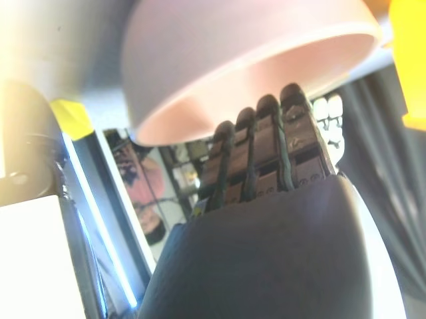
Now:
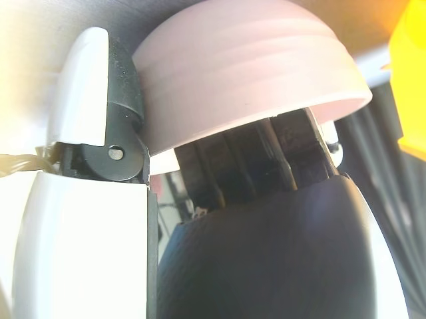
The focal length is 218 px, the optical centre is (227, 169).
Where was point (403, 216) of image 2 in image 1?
[408, 205]
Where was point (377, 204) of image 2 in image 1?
[382, 193]
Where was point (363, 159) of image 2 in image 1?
[366, 148]
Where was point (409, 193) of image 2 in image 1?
[414, 180]
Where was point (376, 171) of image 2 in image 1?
[380, 159]
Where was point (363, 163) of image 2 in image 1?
[366, 151]
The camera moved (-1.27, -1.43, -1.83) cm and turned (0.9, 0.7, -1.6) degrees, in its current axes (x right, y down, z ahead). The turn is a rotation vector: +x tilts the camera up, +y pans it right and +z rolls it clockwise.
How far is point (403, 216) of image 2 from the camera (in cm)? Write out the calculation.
Match in image 1: (408, 205)
Lens distortion: small
Corrected for the turn = (408, 205) rotated by (-0.9, -0.7, 1.6) degrees = (403, 213)
Shift in y = 213 - 216 = -3 px, too small to triangulate
Estimated depth ~ 71.2 cm
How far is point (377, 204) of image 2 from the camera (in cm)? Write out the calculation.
Match in image 1: (382, 193)
Lens distortion: small
Corrected for the turn = (382, 193) rotated by (-0.9, -0.7, 1.6) degrees = (378, 201)
Shift in y = 201 - 204 = -3 px, too small to triangulate
Estimated depth ~ 75.1 cm
